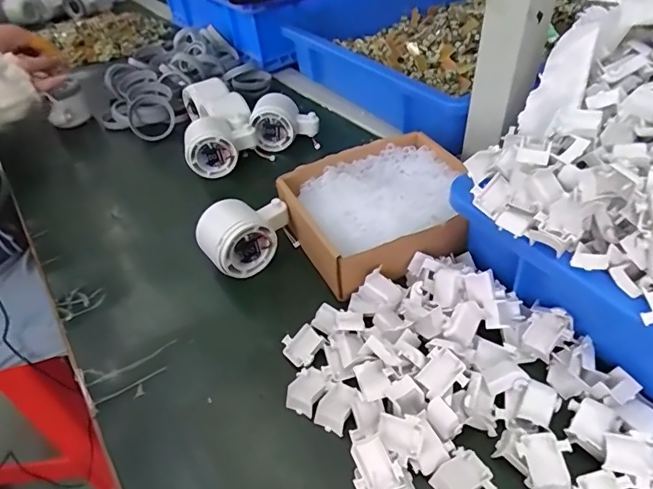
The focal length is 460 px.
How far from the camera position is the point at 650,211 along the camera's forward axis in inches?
10.16

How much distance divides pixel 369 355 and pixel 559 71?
26.2 cm

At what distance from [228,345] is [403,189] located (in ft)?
0.704

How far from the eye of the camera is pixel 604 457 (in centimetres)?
26.7

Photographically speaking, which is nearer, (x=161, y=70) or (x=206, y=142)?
(x=206, y=142)

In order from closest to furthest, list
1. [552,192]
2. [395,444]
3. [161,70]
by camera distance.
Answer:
1. [395,444]
2. [552,192]
3. [161,70]

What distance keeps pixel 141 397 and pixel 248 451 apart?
0.294 feet

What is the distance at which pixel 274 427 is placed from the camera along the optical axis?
0.314 m

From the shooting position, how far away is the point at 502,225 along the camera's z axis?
0.317 m

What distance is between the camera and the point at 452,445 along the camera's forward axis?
0.289 meters

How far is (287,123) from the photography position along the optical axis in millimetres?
558

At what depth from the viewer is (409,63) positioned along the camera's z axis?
2.213 ft

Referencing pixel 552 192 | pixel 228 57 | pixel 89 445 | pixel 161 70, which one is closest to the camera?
pixel 552 192

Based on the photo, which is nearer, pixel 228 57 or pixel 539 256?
pixel 539 256

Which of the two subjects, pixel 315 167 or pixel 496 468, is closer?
pixel 496 468

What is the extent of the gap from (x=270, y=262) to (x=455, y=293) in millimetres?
168

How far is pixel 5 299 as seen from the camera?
64.4 cm

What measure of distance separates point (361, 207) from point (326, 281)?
0.076 meters

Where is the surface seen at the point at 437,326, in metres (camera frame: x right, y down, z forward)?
(0.080, 0.059, 0.329)

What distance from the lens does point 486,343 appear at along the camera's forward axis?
333 mm

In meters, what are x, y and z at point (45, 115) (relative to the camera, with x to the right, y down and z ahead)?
(-0.364, -0.167, 0.593)

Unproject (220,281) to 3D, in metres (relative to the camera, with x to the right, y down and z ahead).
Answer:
(-0.094, 0.033, 0.407)

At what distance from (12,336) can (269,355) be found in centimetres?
48.0
